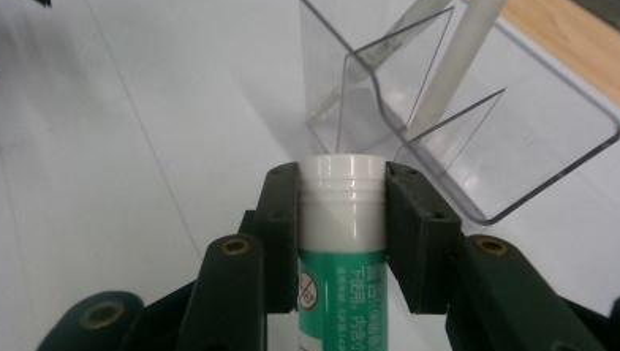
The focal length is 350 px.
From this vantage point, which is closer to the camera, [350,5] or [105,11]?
[350,5]

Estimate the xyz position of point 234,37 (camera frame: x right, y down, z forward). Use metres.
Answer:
(-0.062, -0.115, 0.283)

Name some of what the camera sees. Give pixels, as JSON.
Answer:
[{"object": "clear organizer", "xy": [530, 179]}]

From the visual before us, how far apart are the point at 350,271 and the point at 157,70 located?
0.26m

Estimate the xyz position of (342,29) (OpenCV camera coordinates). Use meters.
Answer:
(0.017, -0.078, 0.181)

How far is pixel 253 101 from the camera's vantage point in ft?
0.83

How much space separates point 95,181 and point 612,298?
31.5 cm

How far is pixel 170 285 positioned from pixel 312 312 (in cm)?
14.8

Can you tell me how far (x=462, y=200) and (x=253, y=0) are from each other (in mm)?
241

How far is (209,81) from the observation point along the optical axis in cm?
26.3

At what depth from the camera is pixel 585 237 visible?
20.1 centimetres

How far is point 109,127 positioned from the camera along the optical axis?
9.65 inches

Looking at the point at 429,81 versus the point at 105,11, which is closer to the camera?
the point at 429,81

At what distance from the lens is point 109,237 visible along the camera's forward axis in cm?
20.8

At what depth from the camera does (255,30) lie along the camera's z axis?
28.6 centimetres

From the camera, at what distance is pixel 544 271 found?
0.19m

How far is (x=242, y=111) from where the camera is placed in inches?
9.79

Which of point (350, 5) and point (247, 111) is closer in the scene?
point (350, 5)
